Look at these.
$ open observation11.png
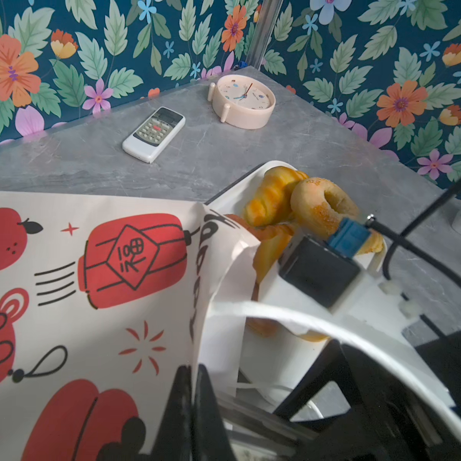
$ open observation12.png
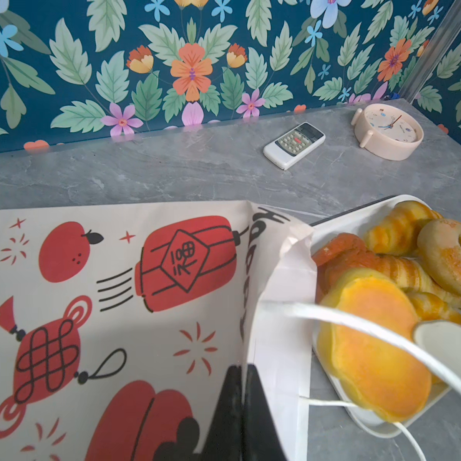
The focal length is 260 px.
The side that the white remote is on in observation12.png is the right.
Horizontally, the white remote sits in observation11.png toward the left.
